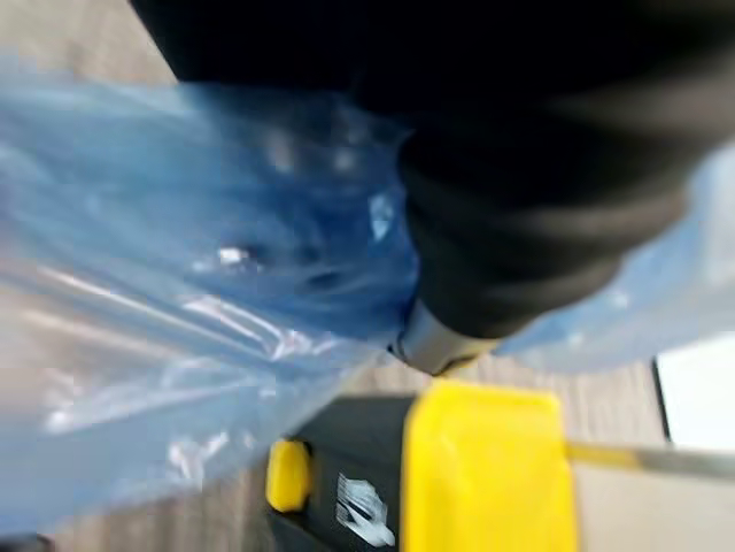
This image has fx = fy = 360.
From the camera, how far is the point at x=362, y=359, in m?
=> 0.118 m
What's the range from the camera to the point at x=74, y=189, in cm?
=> 15.4 cm
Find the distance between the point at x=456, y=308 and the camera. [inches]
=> 3.3 in
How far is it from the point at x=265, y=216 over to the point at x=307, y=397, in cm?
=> 6.7 cm
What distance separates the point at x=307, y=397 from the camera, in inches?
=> 5.1 in
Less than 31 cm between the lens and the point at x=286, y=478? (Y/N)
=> N
